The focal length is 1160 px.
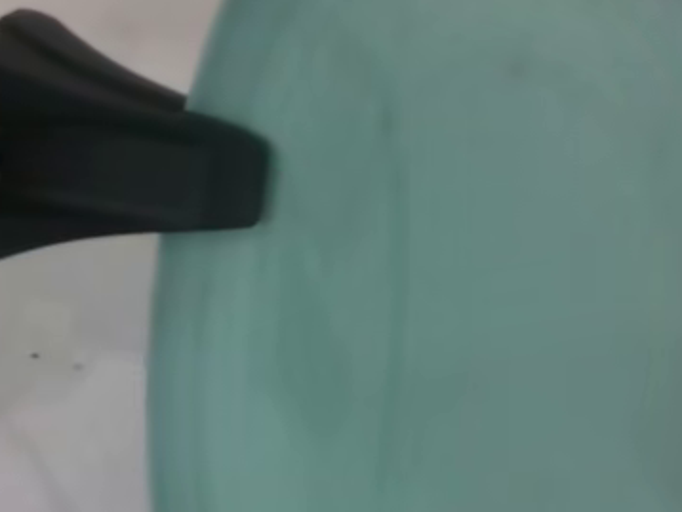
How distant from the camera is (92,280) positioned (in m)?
0.484

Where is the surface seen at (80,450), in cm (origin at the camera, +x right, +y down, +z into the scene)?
(-10.4, 7.8, 45.5)

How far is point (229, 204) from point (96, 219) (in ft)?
0.113

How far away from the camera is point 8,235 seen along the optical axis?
0.291 meters

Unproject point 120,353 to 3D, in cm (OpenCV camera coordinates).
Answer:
(-8.8, 3.9, 45.9)

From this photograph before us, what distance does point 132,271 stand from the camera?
1.541ft

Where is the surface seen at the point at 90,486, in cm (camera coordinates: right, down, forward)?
(-9.8, 9.1, 44.5)

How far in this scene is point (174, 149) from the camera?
0.288 metres

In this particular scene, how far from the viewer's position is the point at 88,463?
1.477 ft

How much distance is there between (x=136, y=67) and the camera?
1.651ft

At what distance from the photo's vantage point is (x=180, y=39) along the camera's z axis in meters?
0.492

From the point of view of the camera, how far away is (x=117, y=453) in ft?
1.452

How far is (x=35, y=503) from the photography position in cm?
46.0
